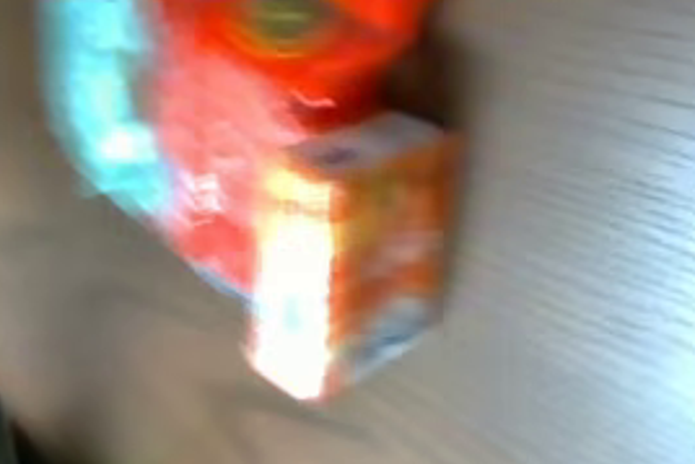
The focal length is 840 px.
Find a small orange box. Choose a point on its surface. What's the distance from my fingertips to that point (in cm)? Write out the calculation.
Where the fingertips would meet: at (350, 442), depth ≈ 9.5 cm
Small orange box: at (356, 187), depth ≈ 21.8 cm
Ahead = object depth - fingertip depth = 21.8 - 9.5 = 12.3 cm
Right of the fingertips ≈ 0.1 cm
Down from the fingertips ≈ -2.1 cm
Distance = √(ahead² + right² + down²) = √(12.3² + 0.1² + (-2.1)²) = 12.5 cm
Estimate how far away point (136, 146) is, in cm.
32.0
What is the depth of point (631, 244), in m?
0.215
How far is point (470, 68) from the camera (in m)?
0.235
